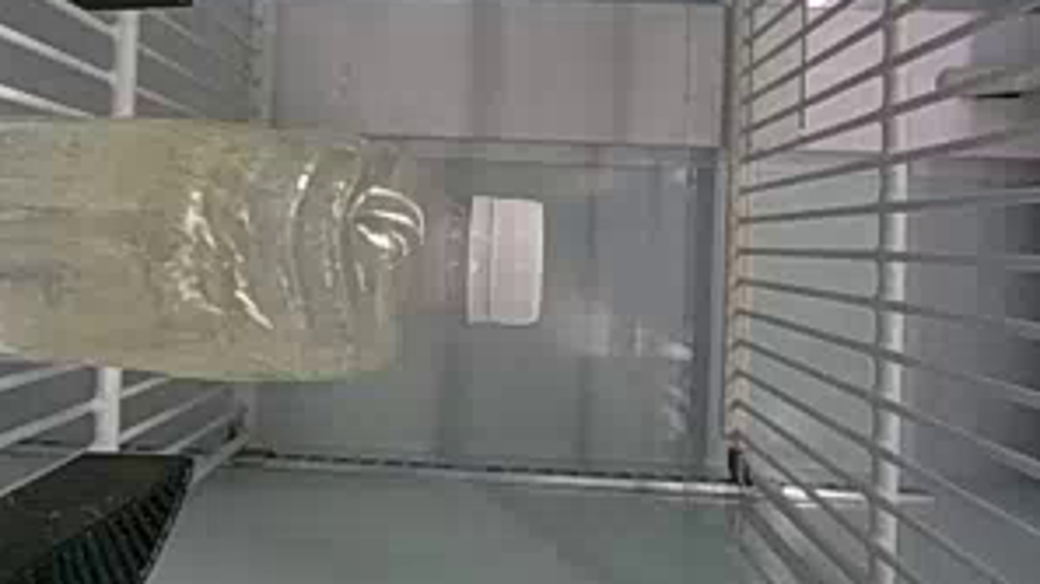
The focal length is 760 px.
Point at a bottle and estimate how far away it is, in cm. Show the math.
Pixel: (173, 246)
Edges: (122, 366), (138, 121)
Size in the image = √((138 - 122)² + (366 - 121)²) = 246 px
Physical size ≈ 5.4 cm
Depth = focal length × physical size / size in the image = 760 × 5.4 / 246 = 16.7 cm
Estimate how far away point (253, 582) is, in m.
0.280
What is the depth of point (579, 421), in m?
0.462
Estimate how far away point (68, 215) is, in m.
0.160
